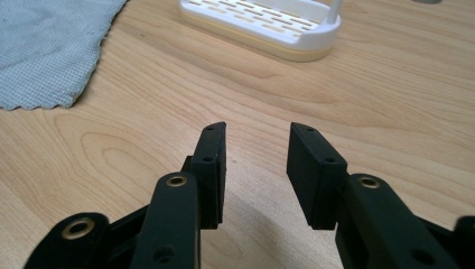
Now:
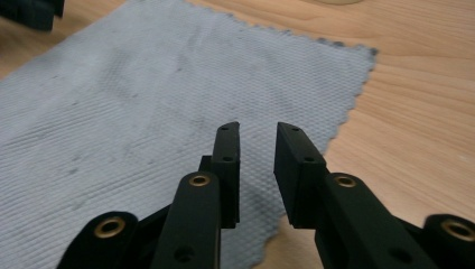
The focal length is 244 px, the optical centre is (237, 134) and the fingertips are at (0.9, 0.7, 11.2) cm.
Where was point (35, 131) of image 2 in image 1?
out of view
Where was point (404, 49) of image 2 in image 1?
[363, 119]
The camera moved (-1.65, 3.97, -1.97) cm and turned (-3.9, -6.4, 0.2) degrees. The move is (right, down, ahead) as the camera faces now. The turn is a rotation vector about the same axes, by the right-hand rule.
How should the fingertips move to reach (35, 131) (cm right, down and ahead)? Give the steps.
In image 1: out of view, so can't triangulate
Depth ≈ 16.4 cm
Right of the camera = (x - centre x) · depth / focal length = (35 - 237) · 16.4 / 244 = -13.6 cm
Down from the camera = (y - centre y) · depth / focal length = (131 - 134) · 16.4 / 244 = -0.2 cm
From the fingertips = (right, down, depth) - fingertips = (-13.6, -0.2, 16.4) - (0.9, 0.7, 11.2) = (-14.5, -0.9, 5.2) cm
Would closing now pinch that exact spot? no
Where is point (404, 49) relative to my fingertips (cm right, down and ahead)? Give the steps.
In image 1: (363, 119)
Lens distortion: small
Corrected for the turn = (363, 119) rotated by (3.9, 6.4, -0.2) degrees = (401, 100)
Disparity in y = 100 - 49 = 51 px
Pixels from centre = 100 - 134 = -34 px
Depth = (focal length · move down - pixels from centre · move ahead) / disparity = (244 · 3.97 - (-34) · (-1.97)) / 51 = (968.68 - 66.98) / 51 = 901.7 / 51 = 17.7 cm
Right of the camera ≈ 12.3 cm
Down from the camera ≈ -6.2 cm
From the fingertips = (right, down, depth) - fingertips = (12.3, -6.2, 17.7) - (0.9, 0.7, 11.2) = (11.4, -6.9, 6.5) cm
Would closing now pinch that exact spot? no
